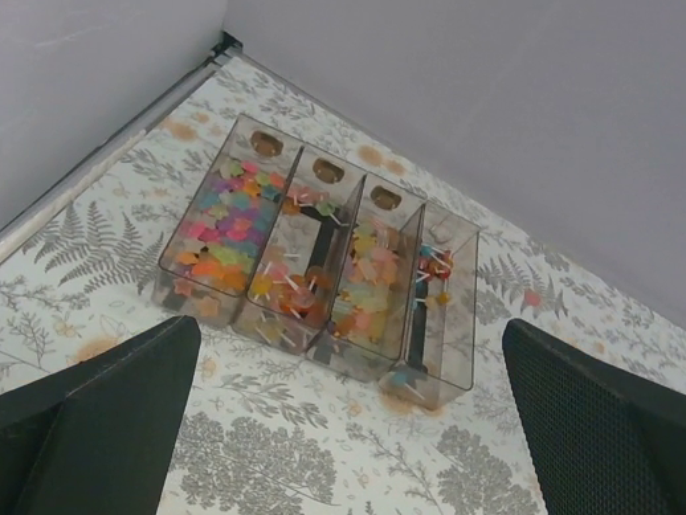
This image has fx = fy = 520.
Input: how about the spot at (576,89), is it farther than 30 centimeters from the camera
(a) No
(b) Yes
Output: b
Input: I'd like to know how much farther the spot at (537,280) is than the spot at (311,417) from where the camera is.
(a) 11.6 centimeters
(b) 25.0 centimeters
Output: b
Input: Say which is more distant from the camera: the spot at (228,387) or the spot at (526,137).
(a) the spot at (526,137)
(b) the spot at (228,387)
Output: a
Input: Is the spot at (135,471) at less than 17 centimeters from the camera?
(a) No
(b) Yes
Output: b
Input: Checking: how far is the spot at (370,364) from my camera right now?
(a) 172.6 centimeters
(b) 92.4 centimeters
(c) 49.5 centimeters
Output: c
